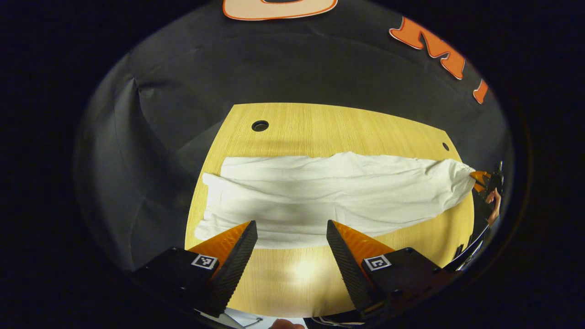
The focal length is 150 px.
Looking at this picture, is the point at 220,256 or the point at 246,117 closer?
the point at 220,256

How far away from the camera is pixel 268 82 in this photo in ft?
1.43

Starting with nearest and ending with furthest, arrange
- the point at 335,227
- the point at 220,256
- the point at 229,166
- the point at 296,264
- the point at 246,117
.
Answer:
the point at 220,256
the point at 335,227
the point at 296,264
the point at 229,166
the point at 246,117

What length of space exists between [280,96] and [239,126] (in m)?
0.21

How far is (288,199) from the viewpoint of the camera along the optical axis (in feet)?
1.02

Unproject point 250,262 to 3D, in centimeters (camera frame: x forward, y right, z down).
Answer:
(23.7, -8.7, 22.8)

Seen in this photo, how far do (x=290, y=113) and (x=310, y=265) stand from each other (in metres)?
0.52

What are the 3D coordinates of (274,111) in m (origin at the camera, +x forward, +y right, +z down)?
(0.504, -0.063, -0.232)

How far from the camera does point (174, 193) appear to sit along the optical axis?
0.54 metres

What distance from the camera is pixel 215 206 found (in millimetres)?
298

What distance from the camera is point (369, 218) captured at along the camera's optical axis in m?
0.28

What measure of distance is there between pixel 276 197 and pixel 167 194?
0.59 metres

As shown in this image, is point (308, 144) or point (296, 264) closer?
point (296, 264)

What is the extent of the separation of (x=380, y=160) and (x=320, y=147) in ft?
0.60

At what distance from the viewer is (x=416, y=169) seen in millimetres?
340

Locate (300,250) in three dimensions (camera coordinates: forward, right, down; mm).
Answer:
(255, 19, 194)

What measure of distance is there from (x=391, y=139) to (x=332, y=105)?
0.28m

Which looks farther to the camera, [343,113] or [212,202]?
[343,113]

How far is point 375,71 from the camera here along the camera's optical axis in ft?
1.05

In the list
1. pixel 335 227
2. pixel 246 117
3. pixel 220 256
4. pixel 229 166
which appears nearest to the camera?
pixel 220 256

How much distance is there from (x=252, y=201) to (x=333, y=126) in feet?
1.20

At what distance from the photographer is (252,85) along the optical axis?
443mm

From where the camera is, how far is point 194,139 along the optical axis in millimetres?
512
